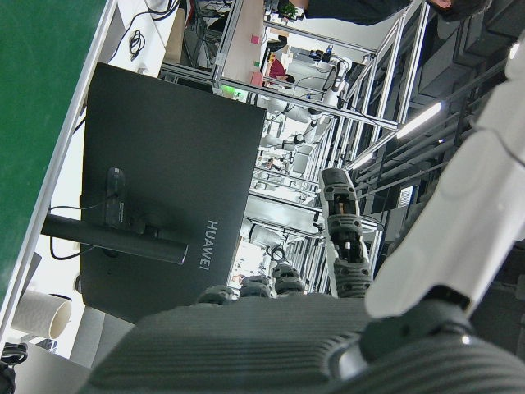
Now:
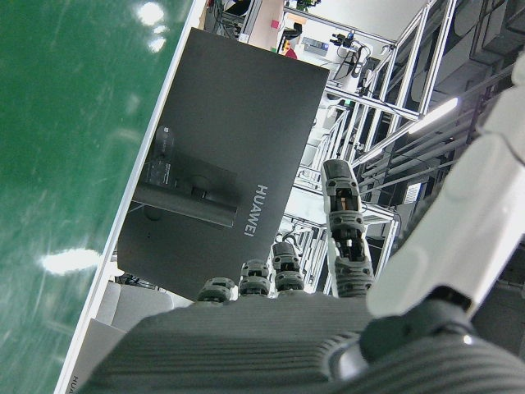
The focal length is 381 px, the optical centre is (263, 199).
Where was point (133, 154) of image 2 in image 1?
[15, 240]
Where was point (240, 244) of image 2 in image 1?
[197, 277]
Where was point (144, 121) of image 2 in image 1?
[25, 208]
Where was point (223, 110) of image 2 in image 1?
[169, 150]
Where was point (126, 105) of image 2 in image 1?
out of view
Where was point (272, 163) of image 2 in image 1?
[220, 199]
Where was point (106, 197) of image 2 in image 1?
out of view
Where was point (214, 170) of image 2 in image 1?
[165, 207]
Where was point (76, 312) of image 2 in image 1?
out of view
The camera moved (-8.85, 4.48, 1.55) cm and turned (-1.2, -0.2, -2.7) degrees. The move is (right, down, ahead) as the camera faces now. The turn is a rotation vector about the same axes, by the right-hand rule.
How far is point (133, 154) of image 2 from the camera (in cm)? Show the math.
Same point in image 1: (15, 240)
Lens distortion: small
With the camera's turn undone = (15, 240) rotated by (1.2, 0.2, 2.7) degrees = (16, 220)
Shift in x = 16 - 133 = -117 px
Pixels from centre = 16 - 263 = -247 px
Depth = (focal length · move right - pixels from centre · move ahead) / shift = (381 · (-8.85) - (-247) · 1.55) / (-117) = (-3371.85 - (-382.85)) / (-117) = -2989 / (-117) = 25.5 cm
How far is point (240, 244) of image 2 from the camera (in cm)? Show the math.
Same point in image 1: (197, 277)
Lens distortion: small
With the camera's turn undone = (197, 277) rotated by (1.2, 0.2, 2.7) degrees = (195, 266)
Shift in x = 195 - 240 = -45 px
Pixels from centre = 195 - 263 = -68 px
Depth = (focal length · move right - pixels from centre · move ahead) / shift = (381 · (-8.85) - (-68) · 1.55) / (-45) = (-3371.85 - (-105.4)) / (-45) = -3266.45 / (-45) = 72.6 cm
